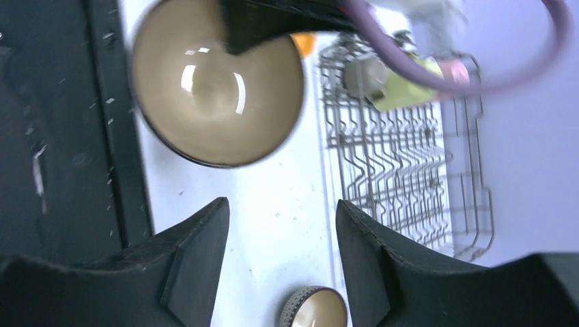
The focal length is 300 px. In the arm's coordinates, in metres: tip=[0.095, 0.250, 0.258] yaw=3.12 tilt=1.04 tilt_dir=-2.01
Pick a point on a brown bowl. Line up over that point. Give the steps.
Brown bowl: at (218, 99)
Spot straight below the gripper: (164, 183)
Offset right in the picture ≈ 0.015 m
Offset up in the picture ≈ 0.079 m
Picture right, in the arm's axes = (cos(yaw), sin(yaw)) = (cos(3.12), sin(3.12)) = (-1.000, 0.022)
Picture up, in the arm's axes = (-sin(yaw), cos(yaw)) = (-0.022, -1.000)
Move = offset right × picture right + offset up × picture up = 0.015 × (-1.000, 0.022) + 0.079 × (-0.022, -1.000) = (-0.017, -0.079) m
Goal = tip + move = (0.095, 0.250) + (-0.017, -0.079) = (0.078, 0.171) m
Distance to move = √((-0.017)² + (-0.079)²) = 0.081 m
Lined up before the move (within 0.02 m)? 0.081 ≥ 0.02, so no
